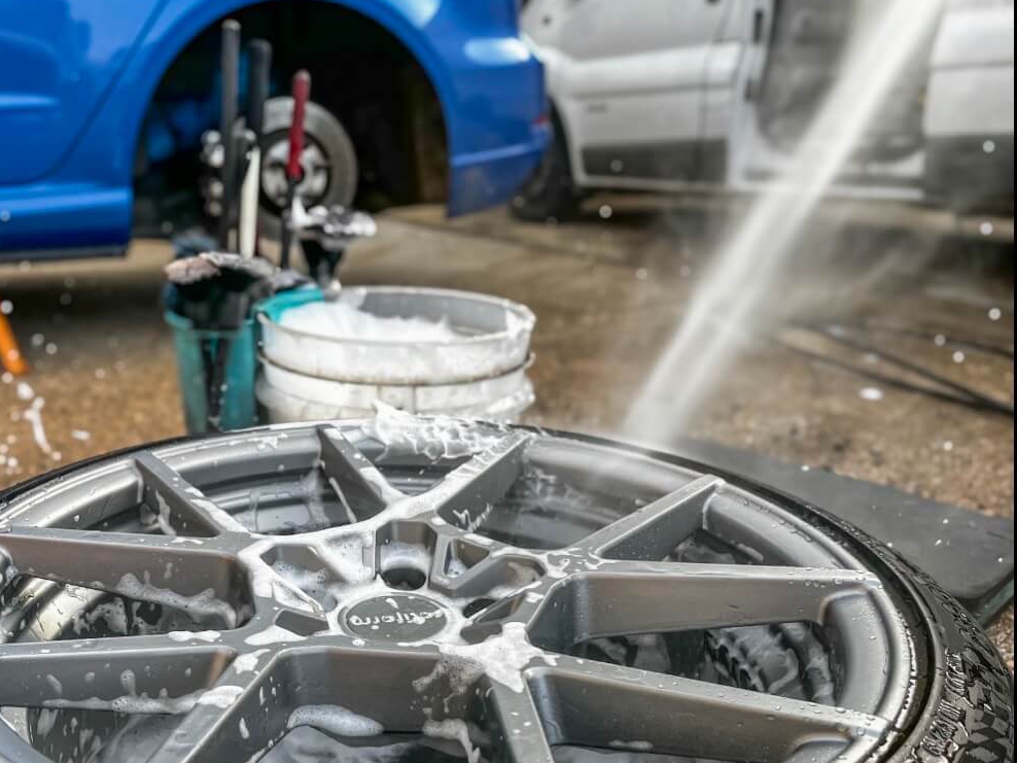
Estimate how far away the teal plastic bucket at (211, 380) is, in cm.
245.7
